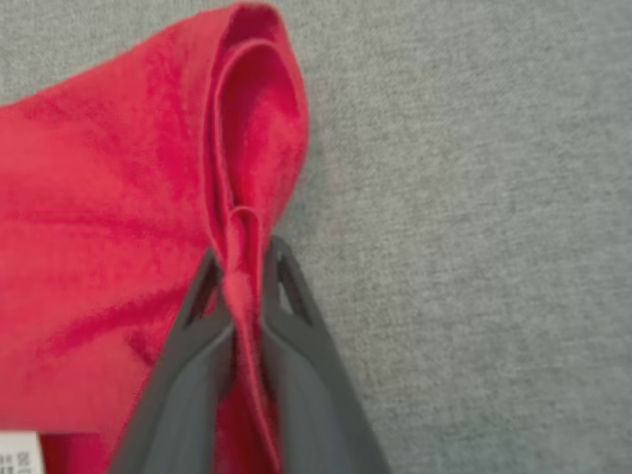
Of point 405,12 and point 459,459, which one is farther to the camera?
point 405,12

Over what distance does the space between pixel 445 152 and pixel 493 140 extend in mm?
12

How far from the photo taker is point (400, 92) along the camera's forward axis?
0.13 meters

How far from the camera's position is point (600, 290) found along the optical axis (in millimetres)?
119

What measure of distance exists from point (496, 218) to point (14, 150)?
0.404 feet

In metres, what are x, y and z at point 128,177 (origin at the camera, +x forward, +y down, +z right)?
(0.118, -0.015, -0.047)

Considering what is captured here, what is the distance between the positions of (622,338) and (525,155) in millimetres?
45

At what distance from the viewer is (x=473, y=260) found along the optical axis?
0.12 metres

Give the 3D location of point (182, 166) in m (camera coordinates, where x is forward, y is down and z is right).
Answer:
(0.113, -0.017, -0.031)

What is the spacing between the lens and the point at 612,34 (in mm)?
138

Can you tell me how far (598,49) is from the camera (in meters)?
0.14

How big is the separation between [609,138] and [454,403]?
0.241 ft

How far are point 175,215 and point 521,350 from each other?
0.08m

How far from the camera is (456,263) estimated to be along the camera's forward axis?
12.0 cm

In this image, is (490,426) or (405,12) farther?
(405,12)

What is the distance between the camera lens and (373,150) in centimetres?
12.7

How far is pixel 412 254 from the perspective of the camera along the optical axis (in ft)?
0.39

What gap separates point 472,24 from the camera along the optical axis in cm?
13.8

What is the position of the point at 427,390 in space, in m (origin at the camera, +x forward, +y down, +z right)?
(0.112, 0.033, 0.023)

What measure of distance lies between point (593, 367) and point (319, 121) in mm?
82
